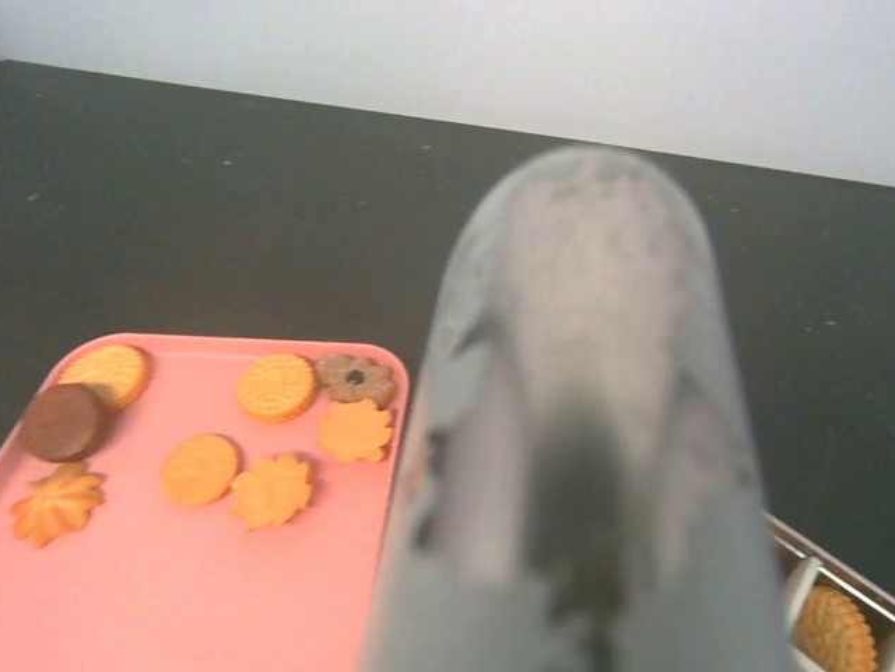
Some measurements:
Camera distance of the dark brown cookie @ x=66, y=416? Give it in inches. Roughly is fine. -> 13
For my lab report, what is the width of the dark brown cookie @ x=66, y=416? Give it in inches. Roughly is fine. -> 2
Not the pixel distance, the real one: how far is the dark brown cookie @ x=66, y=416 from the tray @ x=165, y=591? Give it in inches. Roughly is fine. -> 5
